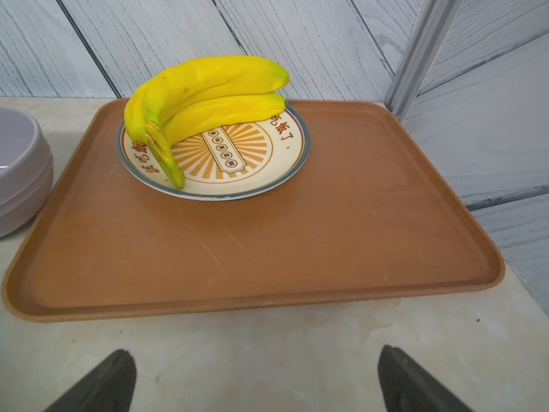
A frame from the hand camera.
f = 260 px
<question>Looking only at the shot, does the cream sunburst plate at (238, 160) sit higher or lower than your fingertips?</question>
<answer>Higher</answer>
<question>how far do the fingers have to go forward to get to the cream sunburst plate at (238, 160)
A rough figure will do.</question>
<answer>Around 20 centimetres</answer>
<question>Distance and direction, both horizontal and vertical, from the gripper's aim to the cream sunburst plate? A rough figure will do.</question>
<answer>2 centimetres to the left, then 1 centimetre up</answer>
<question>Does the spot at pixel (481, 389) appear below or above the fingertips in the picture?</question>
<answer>Below</answer>
